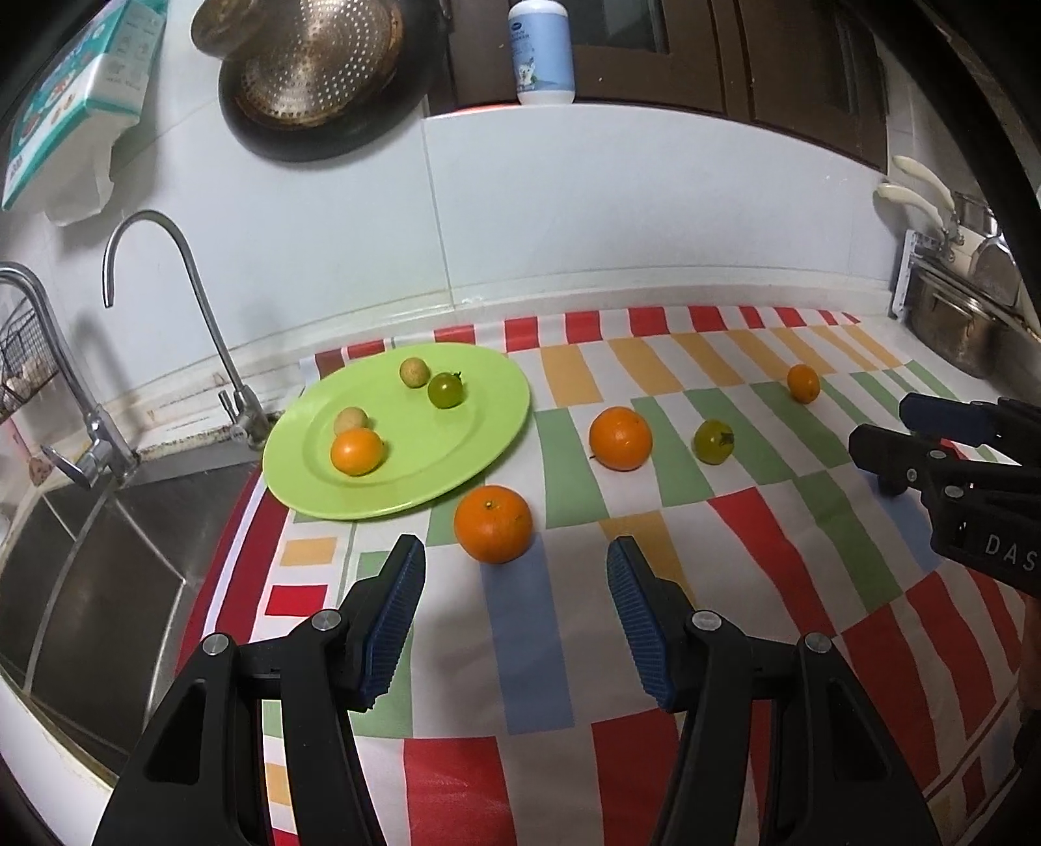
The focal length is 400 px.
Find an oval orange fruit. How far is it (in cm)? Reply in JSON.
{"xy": [493, 515], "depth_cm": 19.2}
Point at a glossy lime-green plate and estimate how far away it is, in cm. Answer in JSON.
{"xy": [435, 448], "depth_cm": 27.9}
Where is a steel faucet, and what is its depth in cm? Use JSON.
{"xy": [251, 427], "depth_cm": 32.3}
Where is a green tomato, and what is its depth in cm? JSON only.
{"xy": [714, 438], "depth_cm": 22.9}
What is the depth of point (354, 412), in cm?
28.7
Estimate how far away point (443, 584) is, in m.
0.197
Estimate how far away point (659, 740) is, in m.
0.122
